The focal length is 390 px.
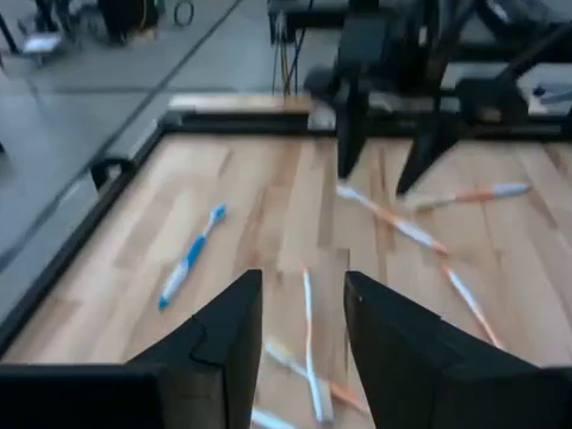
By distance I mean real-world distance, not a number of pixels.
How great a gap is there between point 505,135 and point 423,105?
429 mm

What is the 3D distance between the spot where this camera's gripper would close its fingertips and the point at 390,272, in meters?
0.377

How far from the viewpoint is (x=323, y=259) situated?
19.11 inches

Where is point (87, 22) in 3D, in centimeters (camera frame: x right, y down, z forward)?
(-217.3, -210.5, 410.2)

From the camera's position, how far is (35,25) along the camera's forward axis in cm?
377.9

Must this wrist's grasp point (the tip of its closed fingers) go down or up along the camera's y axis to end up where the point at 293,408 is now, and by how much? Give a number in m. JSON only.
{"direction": "down", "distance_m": 0.156}

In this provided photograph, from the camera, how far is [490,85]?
278 millimetres

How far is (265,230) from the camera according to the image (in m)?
0.528

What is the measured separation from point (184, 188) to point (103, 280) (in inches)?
7.74

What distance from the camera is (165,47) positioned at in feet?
12.137

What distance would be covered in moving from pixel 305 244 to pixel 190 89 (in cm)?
273.9

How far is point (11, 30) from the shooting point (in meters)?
3.621

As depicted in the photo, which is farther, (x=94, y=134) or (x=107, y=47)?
(x=107, y=47)

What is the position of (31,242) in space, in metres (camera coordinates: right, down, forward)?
(-1.195, 0.131, 1.741)

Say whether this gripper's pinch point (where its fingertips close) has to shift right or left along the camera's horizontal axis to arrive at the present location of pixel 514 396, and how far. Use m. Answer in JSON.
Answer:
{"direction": "right", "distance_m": 0.021}

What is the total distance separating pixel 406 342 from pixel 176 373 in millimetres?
44

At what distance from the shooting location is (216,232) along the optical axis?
0.530m

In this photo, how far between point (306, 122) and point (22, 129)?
2681 mm

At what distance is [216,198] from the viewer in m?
0.589

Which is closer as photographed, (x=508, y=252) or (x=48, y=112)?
(x=508, y=252)

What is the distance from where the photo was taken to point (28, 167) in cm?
222.5

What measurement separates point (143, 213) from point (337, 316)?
324 millimetres

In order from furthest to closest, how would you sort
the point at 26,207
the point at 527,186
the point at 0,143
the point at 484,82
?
1. the point at 0,143
2. the point at 26,207
3. the point at 527,186
4. the point at 484,82

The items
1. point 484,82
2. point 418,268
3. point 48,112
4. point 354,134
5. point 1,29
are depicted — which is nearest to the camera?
point 484,82

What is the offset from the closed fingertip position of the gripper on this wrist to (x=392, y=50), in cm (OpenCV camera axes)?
(7.4, -14.2, 18.1)

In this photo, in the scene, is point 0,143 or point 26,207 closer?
point 26,207

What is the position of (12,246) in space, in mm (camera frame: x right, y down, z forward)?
(-1277, 147, 1726)
